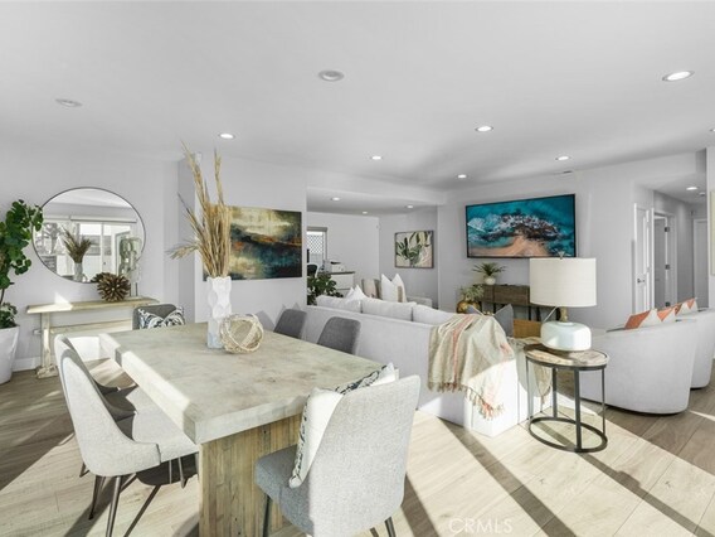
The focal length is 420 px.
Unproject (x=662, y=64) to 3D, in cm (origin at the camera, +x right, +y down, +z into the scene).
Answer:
(191, -127, 265)

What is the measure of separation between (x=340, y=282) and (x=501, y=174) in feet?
15.9

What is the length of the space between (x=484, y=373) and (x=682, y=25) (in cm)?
222

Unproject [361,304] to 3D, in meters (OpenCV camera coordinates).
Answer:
(0.04, 0.34, 3.97)

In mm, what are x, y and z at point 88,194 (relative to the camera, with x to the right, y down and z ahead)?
(-3007, -822, 4643)

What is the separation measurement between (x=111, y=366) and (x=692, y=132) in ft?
21.1

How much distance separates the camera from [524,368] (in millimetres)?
3148

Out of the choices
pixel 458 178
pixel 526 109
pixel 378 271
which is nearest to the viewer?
pixel 526 109

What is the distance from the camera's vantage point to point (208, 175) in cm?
477

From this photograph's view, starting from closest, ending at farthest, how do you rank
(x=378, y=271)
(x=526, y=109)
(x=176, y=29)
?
(x=176, y=29) → (x=526, y=109) → (x=378, y=271)

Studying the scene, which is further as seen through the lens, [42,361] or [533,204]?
[533,204]

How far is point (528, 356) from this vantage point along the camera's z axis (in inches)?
112

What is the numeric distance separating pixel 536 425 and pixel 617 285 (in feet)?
11.7

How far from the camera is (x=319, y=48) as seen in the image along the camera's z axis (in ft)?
7.83

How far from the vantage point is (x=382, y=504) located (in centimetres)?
138

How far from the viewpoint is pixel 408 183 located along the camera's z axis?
6925mm

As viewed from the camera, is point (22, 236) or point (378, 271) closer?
point (22, 236)

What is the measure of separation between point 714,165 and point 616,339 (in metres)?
3.03

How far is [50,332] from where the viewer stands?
14.2 feet

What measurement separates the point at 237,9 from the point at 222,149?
8.83 feet

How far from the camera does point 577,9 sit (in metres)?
2.04

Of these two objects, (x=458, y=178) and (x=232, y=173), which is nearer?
(x=232, y=173)

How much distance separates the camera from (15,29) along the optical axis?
84.9 inches
